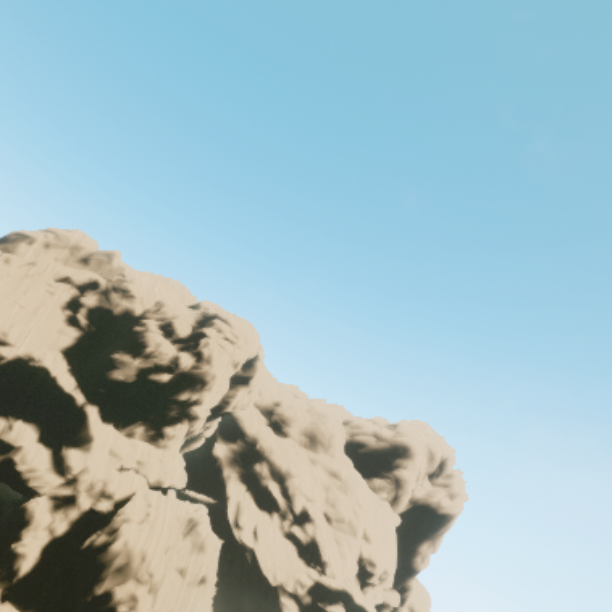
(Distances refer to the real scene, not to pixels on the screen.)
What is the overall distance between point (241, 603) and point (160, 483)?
1790 centimetres

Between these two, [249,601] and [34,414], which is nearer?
[34,414]

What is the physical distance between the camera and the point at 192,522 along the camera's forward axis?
166ft

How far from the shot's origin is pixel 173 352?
176ft

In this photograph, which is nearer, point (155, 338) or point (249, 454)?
point (155, 338)

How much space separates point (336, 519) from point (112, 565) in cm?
3272

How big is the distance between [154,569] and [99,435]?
1225 centimetres

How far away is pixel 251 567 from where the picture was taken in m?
57.3

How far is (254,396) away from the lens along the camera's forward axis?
64329 millimetres

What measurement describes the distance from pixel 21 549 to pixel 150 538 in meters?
10.1

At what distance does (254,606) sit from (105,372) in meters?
29.8

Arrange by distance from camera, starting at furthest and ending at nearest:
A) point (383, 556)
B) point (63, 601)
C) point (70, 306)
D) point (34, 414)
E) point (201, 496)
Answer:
point (383, 556) > point (201, 496) > point (70, 306) > point (34, 414) > point (63, 601)

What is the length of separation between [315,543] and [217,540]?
14.5m

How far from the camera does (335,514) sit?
68491 millimetres

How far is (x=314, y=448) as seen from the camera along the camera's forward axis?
80228 millimetres

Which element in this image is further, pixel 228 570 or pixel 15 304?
pixel 228 570

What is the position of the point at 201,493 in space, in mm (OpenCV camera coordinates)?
(-14396, 24841, 70044)

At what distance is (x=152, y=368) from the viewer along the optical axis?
51737 mm

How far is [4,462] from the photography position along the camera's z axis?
4246 centimetres

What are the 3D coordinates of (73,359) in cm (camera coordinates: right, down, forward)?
(-2405, 548, 5138)

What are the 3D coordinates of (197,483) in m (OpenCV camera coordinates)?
(-15.13, 24.05, 71.35)

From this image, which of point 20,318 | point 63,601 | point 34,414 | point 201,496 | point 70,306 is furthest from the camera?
point 201,496

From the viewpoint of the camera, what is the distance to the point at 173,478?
5019 cm
